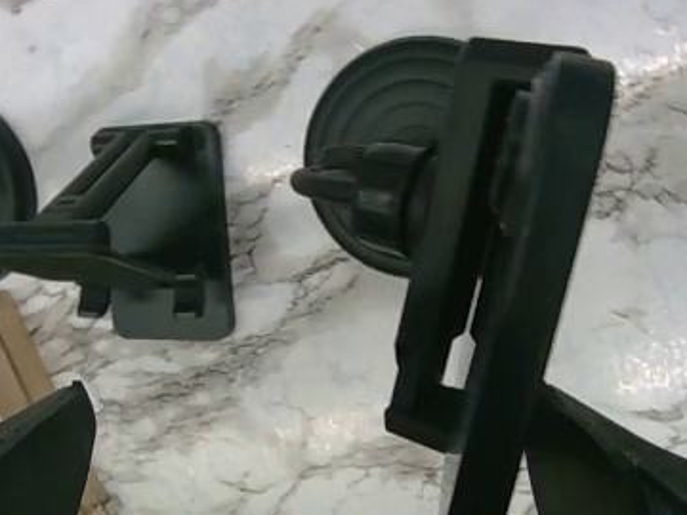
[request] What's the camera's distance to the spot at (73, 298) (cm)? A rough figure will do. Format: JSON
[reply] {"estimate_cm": 42}
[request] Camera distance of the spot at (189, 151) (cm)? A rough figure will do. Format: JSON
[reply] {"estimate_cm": 38}
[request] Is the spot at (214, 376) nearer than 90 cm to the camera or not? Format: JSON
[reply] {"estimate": true}
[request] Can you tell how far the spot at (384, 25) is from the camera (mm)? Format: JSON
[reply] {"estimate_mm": 359}
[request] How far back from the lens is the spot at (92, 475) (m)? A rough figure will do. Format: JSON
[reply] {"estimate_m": 0.44}
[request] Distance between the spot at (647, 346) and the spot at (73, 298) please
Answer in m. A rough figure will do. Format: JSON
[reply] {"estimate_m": 0.31}
